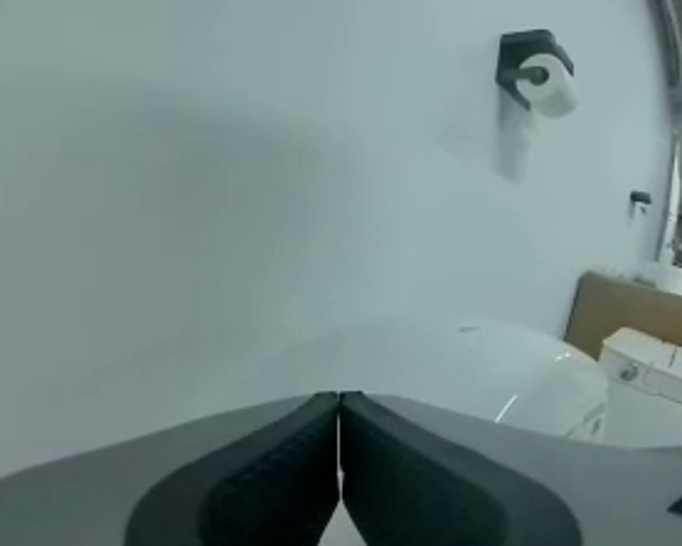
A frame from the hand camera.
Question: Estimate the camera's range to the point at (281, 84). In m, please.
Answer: ~0.351 metres

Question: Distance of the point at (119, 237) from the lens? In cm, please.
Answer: ~29.6 centimetres

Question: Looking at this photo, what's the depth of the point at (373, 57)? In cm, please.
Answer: ~41.6 centimetres

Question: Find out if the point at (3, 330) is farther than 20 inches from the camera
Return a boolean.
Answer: false

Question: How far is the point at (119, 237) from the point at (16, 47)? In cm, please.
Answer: ~17.9 centimetres

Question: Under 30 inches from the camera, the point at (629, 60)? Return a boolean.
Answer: false

